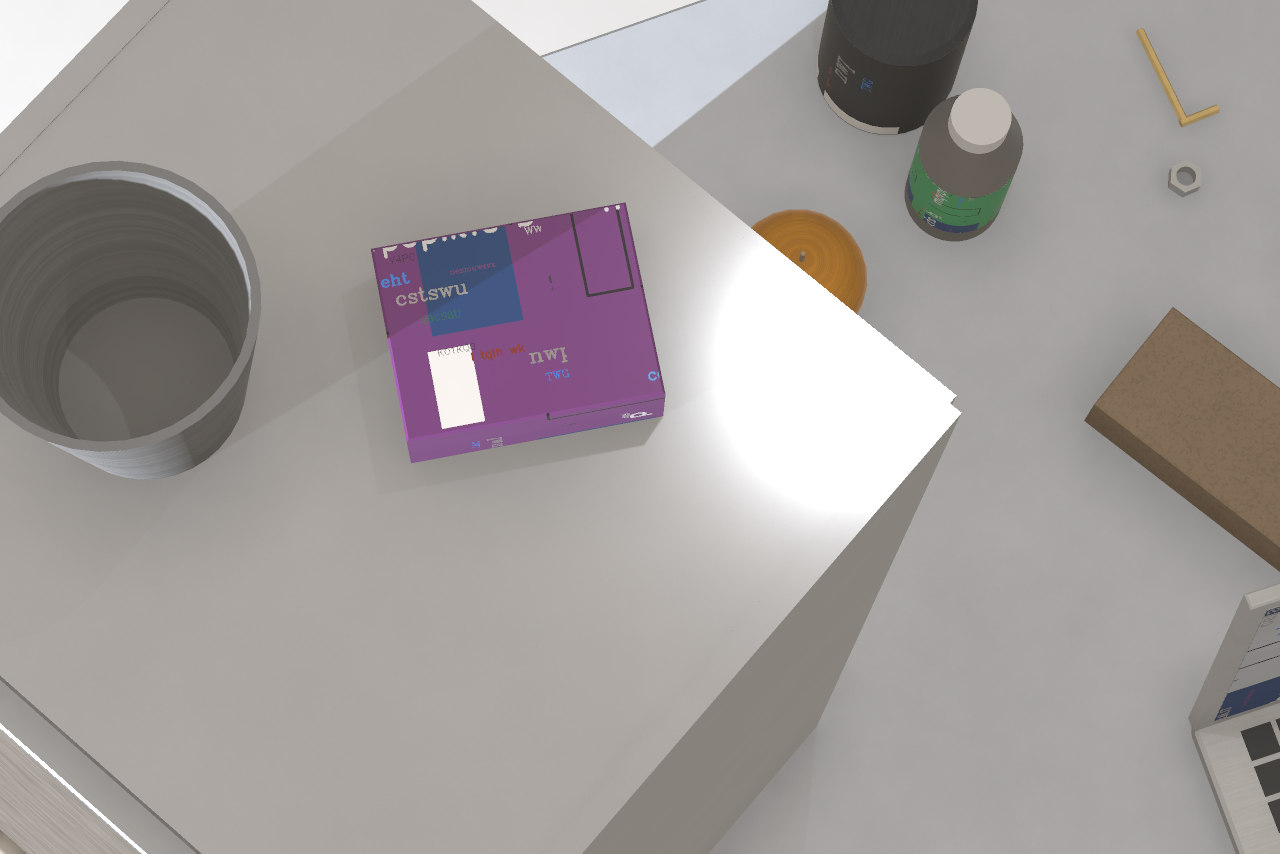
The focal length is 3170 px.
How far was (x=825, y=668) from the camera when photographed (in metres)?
1.339

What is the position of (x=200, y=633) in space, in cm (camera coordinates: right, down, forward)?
(-13.7, 6.4, 98.6)

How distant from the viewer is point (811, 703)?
1432 millimetres

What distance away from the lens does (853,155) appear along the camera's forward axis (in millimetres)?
1687

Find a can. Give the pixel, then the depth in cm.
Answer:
(891, 59), 158.6 cm

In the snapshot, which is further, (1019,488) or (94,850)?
(1019,488)

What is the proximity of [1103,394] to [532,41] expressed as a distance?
105.6 cm

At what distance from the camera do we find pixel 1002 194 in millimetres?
1625

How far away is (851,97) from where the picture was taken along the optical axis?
5.417 ft

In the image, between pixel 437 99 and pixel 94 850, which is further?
pixel 94 850

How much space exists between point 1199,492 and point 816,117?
0.937 feet

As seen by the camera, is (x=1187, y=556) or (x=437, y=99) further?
(x=1187, y=556)

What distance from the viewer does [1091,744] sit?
1.610m

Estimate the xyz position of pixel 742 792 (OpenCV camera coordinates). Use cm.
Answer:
(4.7, 16.9, 146.6)

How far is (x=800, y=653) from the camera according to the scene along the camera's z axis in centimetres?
115.5

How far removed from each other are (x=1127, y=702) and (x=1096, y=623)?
43 mm

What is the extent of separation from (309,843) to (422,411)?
0.137 meters

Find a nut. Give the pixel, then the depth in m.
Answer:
[1189,170], 1.684 m

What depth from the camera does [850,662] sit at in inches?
63.69
